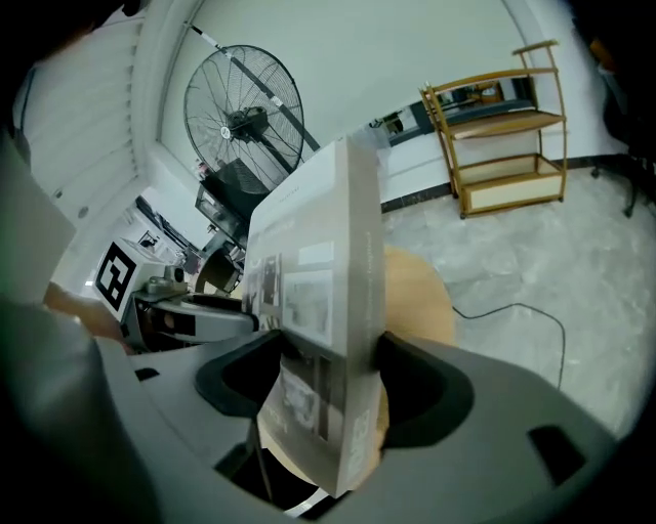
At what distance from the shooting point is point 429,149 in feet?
2.389

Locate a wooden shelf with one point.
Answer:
[506, 129]

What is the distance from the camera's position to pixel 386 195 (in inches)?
40.50

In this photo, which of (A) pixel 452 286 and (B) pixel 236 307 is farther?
(A) pixel 452 286

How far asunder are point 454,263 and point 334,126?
1217 mm

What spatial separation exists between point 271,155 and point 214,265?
0.984 meters

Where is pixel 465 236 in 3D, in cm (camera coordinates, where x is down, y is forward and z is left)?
(-11.2, 62.5, -69.4)

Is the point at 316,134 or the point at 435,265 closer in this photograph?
the point at 435,265

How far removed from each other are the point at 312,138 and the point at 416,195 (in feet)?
3.086

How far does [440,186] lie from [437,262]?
1.810ft

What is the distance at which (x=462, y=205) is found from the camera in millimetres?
631

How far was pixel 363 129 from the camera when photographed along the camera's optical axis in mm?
621

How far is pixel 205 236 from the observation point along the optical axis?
2589mm

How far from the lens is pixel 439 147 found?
2.248ft

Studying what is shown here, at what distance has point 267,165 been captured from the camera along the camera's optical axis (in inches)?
29.04

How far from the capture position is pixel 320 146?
1133 mm

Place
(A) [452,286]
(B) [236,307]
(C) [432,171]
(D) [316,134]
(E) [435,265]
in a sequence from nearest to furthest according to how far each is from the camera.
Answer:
1. (B) [236,307]
2. (A) [452,286]
3. (E) [435,265]
4. (C) [432,171]
5. (D) [316,134]

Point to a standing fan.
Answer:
[244, 117]

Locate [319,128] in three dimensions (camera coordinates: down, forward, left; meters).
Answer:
(-1.031, 1.001, 0.073)
